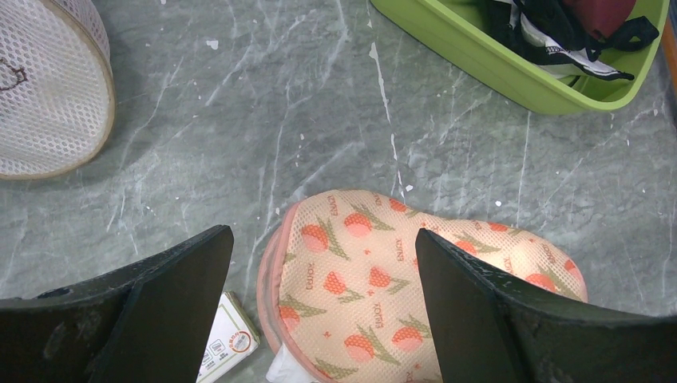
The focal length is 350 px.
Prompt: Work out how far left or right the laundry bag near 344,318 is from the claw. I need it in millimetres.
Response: Right: 12mm.

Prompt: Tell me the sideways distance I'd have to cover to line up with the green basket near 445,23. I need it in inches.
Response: Right: 4.4in.

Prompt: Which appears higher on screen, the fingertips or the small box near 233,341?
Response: The fingertips.

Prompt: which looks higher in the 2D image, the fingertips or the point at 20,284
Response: The fingertips.

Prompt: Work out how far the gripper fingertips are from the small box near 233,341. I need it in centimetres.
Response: 18.9cm.

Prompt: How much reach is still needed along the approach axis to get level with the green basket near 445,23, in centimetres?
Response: 27.4cm.

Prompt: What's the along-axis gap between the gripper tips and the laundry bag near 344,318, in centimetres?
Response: 2.3cm.

